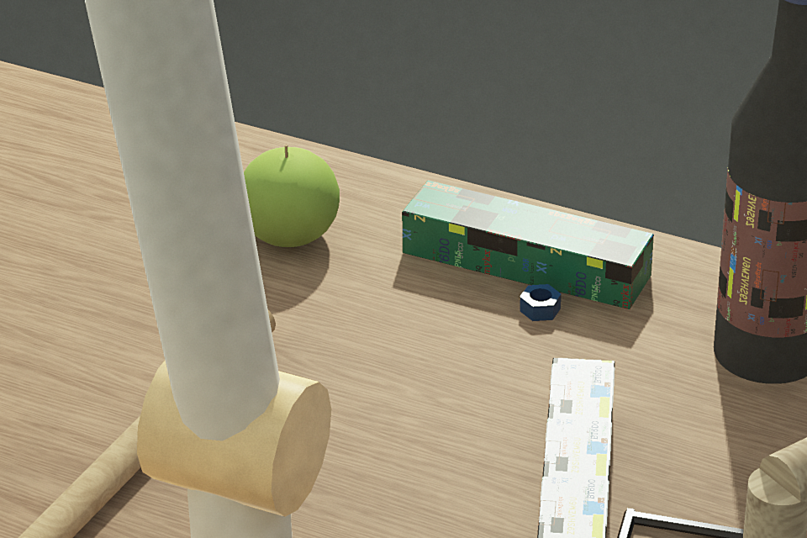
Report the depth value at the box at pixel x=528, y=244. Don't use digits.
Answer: one hundred seventy-five centimetres
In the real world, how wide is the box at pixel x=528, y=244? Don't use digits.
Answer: six centimetres
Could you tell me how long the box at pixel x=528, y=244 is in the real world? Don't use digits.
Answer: nineteen centimetres
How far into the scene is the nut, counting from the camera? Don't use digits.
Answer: one hundred seventy-three centimetres
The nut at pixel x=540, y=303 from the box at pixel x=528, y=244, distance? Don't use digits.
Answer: five centimetres
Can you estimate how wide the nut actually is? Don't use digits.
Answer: three centimetres
